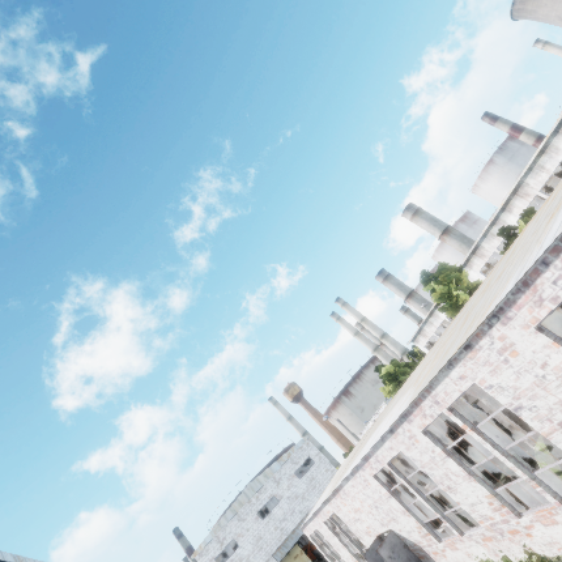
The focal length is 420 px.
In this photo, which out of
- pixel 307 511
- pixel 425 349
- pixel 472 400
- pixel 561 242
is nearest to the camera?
pixel 561 242

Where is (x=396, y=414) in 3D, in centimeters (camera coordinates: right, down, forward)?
(384, 450, 1485)

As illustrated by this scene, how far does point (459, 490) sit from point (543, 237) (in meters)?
9.16

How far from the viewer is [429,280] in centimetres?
3345

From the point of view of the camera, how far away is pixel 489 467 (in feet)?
77.9

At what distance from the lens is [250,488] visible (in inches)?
2029

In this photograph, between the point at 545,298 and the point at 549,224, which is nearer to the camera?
the point at 545,298

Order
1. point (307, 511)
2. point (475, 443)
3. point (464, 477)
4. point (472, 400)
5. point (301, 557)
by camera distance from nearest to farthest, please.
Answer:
point (464, 477) < point (472, 400) < point (475, 443) < point (301, 557) < point (307, 511)

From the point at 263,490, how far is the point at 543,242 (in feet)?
168

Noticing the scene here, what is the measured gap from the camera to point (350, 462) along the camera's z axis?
78.9 feet

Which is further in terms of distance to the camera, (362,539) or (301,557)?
(301,557)

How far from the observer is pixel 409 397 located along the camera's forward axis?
46.6 ft

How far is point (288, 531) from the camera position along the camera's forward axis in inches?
1957

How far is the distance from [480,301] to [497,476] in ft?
43.8

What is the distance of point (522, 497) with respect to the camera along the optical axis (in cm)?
1288

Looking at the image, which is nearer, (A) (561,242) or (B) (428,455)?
(A) (561,242)

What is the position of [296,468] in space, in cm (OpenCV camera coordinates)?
(157, 2320, 5379)

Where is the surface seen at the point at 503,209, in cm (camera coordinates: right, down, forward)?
(2244, -740, 4417)

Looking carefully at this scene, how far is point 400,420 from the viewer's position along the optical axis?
14.2m

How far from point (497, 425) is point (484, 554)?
1623 cm

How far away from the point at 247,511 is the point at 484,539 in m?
41.7

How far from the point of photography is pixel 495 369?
32.8 feet

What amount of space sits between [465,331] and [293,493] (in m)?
47.8
